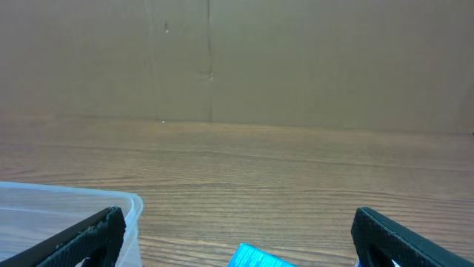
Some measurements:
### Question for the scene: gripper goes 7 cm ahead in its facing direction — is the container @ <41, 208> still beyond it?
yep

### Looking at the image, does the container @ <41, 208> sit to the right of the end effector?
nope

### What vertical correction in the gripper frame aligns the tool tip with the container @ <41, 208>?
10.9 cm down

